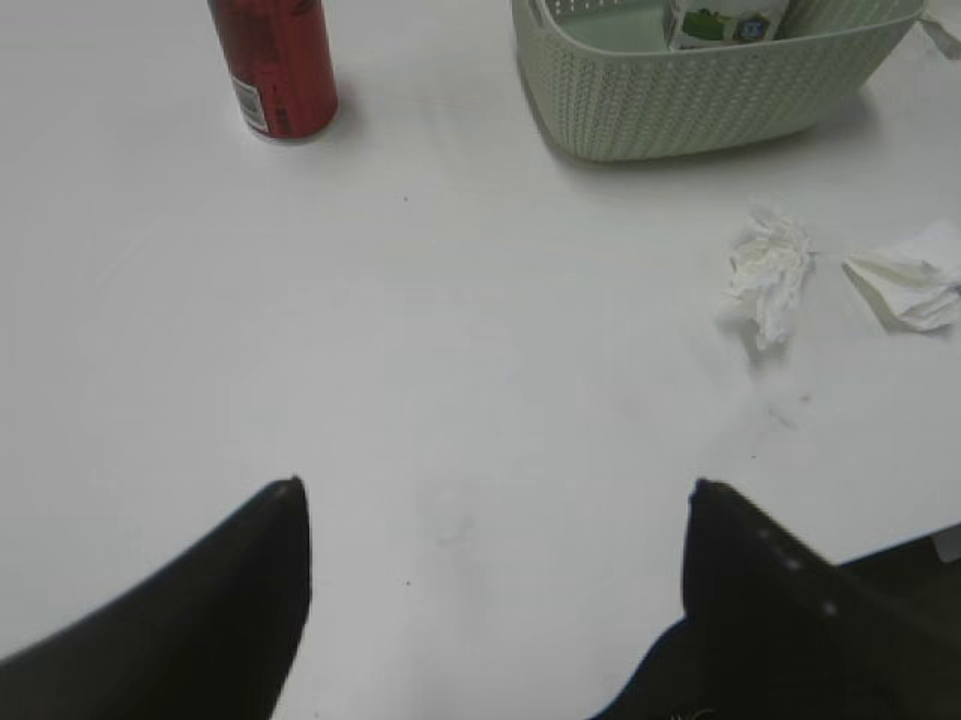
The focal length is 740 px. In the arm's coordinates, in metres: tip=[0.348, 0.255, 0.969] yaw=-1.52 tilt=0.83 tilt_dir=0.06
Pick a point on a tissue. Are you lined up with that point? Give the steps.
Tissue: at (916, 273)
Spot straight below the gripper: (487, 638)
Error right in the picture ≈ 0.225 m
Error up in the picture ≈ 0.183 m
Picture right, in the arm's axes = (cos(yaw), sin(yaw)) = (cos(-1.52), sin(-1.52)) = (0.051, -0.999)
Picture up, in the arm's axes = (-sin(yaw), cos(yaw)) = (0.999, 0.051)
Move = error right × picture right + error up × picture up = 0.225 × (0.051, -0.999) + 0.183 × (0.999, 0.051) = (0.194, -0.215) m
New position = tip + move = (0.348, 0.255) + (0.194, -0.215) = (0.542, 0.040) m
Length of the move = √(0.194² + (-0.215)²) = 0.290 m
Lined up (within 0.02 m)? 0.290 ≥ 0.02, so no
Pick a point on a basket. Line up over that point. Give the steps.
Basket: at (616, 96)
Spot straight below the gripper: (487, 638)
Error right in the picture ≈ 0.062 m
Error up in the picture ≈ 0.249 m
Picture right, in the arm's axes = (cos(yaw), sin(yaw)) = (cos(-1.52), sin(-1.52)) = (0.051, -0.999)
Picture up, in the arm's axes = (-sin(yaw), cos(yaw)) = (0.999, 0.051)
Move = error right × picture right + error up × picture up = 0.062 × (0.051, -0.999) + 0.249 × (0.999, 0.051) = (0.252, -0.049) m
New position = tip + move = (0.348, 0.255) + (0.252, -0.049) = (0.600, 0.206) m
Length of the move = √(0.252² + (-0.049)²) = 0.257 m
Lined up before moving (within 0.02 m)? 0.257 ≥ 0.02, so no
